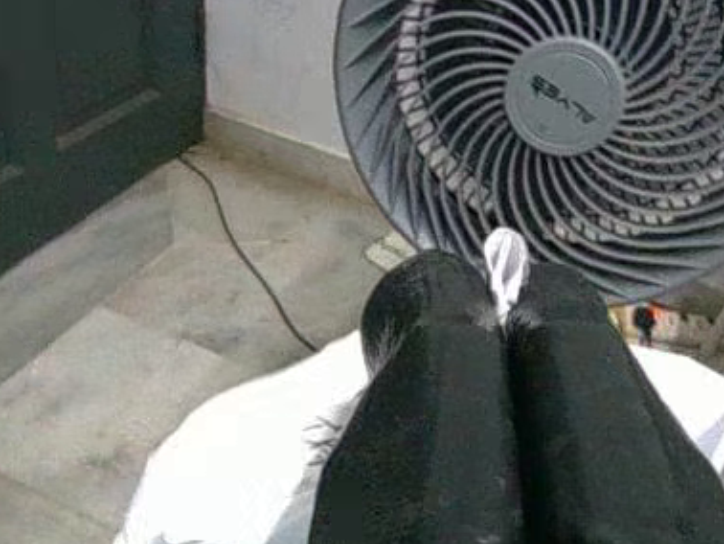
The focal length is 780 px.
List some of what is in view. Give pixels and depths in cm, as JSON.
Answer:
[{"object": "white plastic bag", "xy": [261, 504], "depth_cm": 10.0}]

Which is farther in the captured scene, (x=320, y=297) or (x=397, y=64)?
(x=320, y=297)

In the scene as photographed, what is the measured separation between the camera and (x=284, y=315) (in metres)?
1.204

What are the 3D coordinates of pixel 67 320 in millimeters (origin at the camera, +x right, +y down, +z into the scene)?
(-423, 71, 1159)

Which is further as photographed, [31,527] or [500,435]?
[31,527]

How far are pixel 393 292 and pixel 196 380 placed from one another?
1.036m

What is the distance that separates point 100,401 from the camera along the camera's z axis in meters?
1.051

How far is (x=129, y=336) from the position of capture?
1.144 metres

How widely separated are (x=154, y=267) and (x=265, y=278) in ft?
0.573

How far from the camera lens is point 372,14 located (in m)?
0.414

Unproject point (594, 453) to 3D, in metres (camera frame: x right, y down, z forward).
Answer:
(0.019, 0.014, 0.061)

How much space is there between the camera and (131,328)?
3.788ft

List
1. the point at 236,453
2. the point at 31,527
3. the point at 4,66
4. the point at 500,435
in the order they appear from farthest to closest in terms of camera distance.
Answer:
the point at 4,66
the point at 31,527
the point at 236,453
the point at 500,435

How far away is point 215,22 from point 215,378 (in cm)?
67.4

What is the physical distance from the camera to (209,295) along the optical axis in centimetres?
122.1

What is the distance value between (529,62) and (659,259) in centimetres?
13.5

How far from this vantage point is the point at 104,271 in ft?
4.093

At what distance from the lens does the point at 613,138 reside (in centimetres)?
40.8
